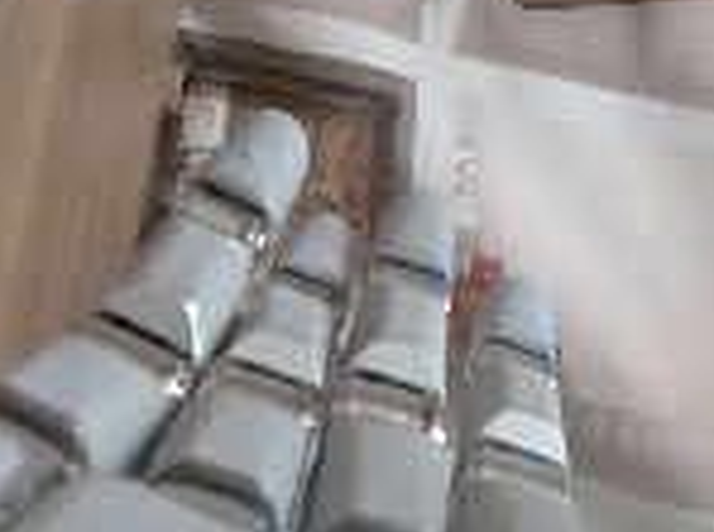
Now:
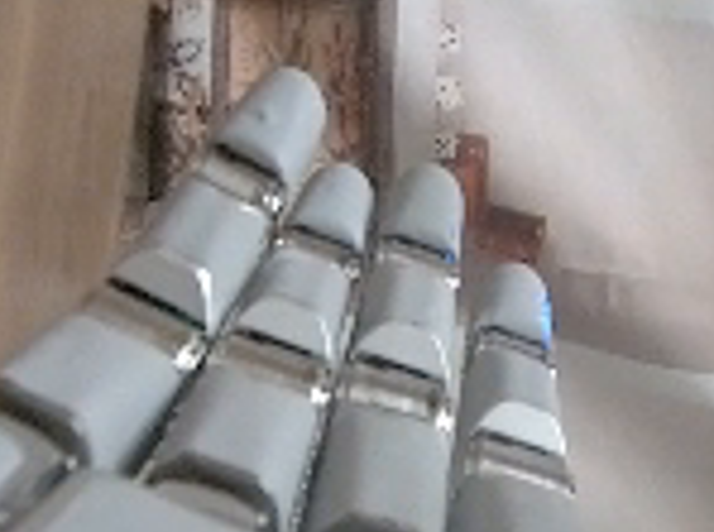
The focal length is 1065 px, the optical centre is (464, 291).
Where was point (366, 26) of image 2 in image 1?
[382, 141]
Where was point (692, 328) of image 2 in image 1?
[707, 466]
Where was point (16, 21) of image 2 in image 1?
[23, 136]
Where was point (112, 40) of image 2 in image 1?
[122, 148]
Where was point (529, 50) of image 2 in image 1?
[548, 172]
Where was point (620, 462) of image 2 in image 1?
out of view
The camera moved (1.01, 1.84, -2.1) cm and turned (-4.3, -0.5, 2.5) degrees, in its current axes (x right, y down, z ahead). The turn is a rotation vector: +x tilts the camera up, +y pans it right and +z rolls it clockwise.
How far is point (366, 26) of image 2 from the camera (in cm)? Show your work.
Same point in image 1: (382, 141)
Lens distortion: small, but non-square pixels can throw off triangulation
Depth by eye ~ 55.0 cm
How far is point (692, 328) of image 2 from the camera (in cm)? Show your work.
Same point in image 1: (707, 466)
Lens distortion: small, but non-square pixels can throw off triangulation
Depth by eye ~ 59.5 cm
